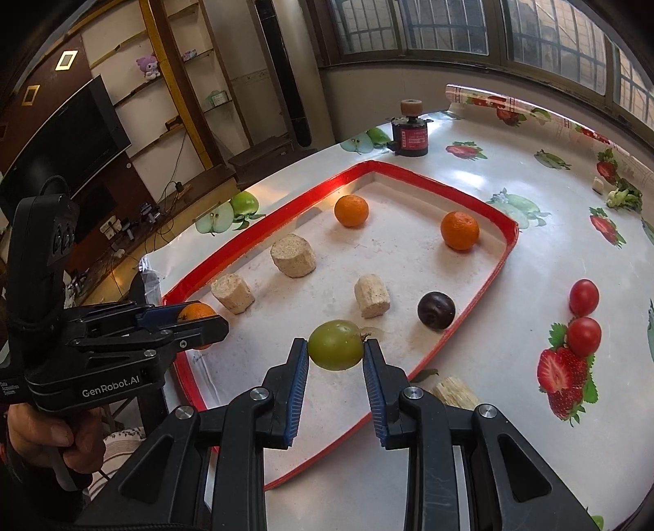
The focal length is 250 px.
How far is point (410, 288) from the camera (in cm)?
20.0
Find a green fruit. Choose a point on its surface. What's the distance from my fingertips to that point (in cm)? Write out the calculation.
Where the fingertips would meet: at (335, 350), depth ≈ 12.9 cm
Green fruit: at (334, 343), depth ≈ 11.3 cm
Forward = object depth − fingertip depth = 11.3 − 12.9 = -1.6 cm
Right of the fingertips ≈ 0.0 cm
Down from the fingertips ≈ -0.8 cm
Straight-line distance = √(forward² + right² + down²) = √((-1.6)² + 0.0² + (-0.8)²) = 1.8 cm
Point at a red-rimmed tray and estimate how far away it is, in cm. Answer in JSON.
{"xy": [400, 246], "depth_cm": 23.0}
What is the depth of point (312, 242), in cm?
25.9
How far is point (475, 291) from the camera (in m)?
0.185
